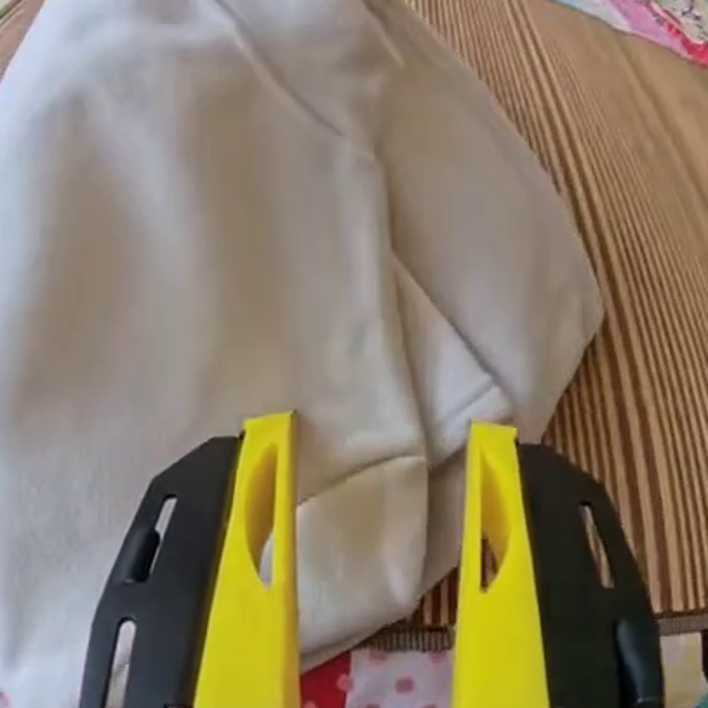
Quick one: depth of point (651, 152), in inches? 18.7
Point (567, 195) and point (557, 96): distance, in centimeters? 18.3
